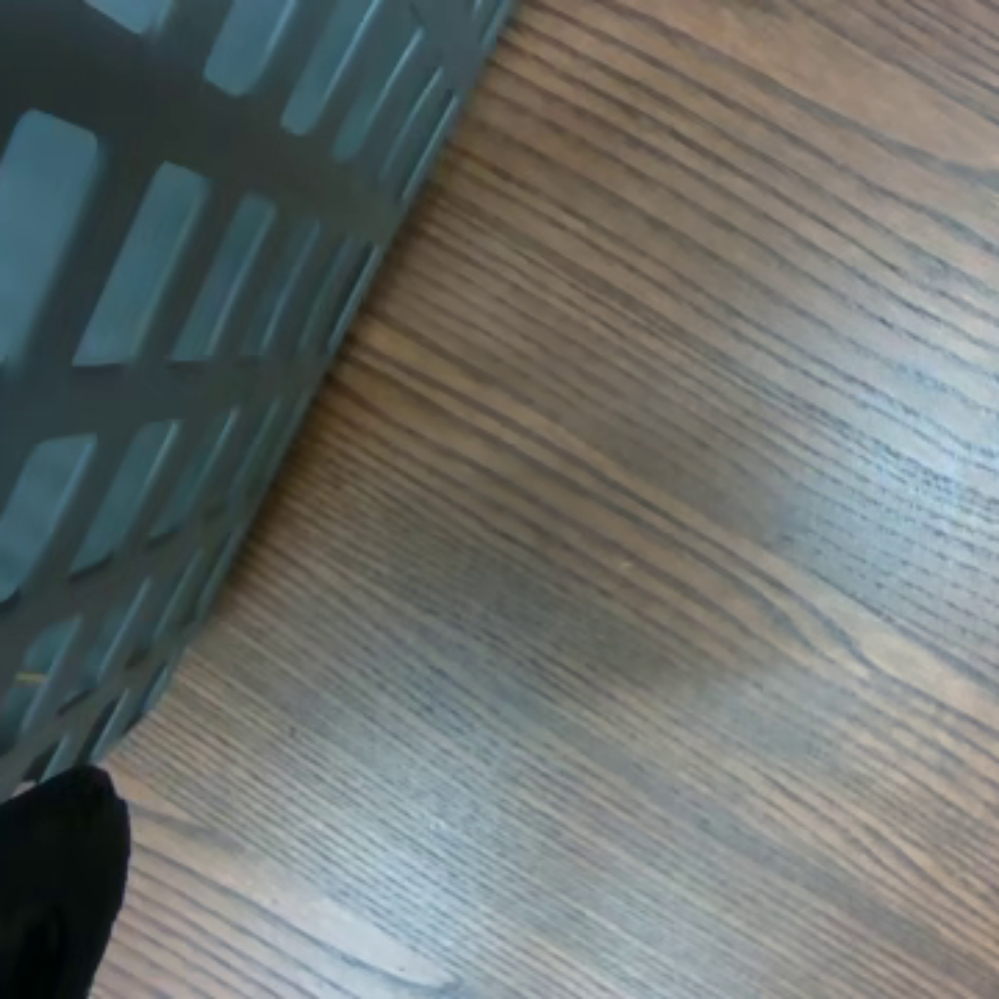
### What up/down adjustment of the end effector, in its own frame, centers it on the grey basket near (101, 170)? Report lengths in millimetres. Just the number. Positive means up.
62

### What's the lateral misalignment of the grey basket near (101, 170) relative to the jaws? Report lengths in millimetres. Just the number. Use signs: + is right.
-50

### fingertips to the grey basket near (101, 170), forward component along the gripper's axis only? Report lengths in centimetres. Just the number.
2.8

